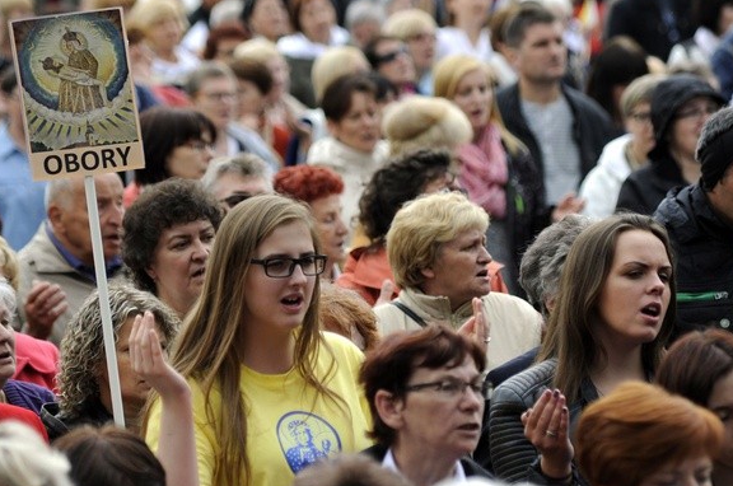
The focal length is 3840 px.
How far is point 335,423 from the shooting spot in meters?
12.8

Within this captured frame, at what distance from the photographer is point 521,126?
2432 cm

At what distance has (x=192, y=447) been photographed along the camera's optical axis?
1183 cm

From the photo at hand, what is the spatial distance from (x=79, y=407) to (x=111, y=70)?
1.22m

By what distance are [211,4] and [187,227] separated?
67.7 ft

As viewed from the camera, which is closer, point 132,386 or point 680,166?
point 132,386

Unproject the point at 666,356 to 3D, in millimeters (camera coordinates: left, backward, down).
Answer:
(-953, -12214, 362)

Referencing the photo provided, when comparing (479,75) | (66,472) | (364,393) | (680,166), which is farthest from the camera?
(479,75)

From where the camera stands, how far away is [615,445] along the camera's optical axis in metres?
10.4

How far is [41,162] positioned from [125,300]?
0.71m

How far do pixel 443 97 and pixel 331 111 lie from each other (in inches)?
41.1

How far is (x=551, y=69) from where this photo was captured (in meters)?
24.5

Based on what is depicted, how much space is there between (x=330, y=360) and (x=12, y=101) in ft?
36.8

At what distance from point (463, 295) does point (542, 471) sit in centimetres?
357

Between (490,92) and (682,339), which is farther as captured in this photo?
(490,92)

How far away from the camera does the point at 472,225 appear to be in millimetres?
15703

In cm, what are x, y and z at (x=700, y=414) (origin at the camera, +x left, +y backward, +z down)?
(-90, -1039, 46)

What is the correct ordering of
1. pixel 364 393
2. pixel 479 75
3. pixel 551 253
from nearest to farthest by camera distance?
pixel 364 393
pixel 551 253
pixel 479 75

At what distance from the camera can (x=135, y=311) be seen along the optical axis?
550 inches

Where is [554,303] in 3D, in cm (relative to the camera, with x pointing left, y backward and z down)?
(-70, -1437, 23)

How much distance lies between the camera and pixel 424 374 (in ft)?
37.9

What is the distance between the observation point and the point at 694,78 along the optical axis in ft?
66.8

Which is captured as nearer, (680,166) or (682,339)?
(682,339)
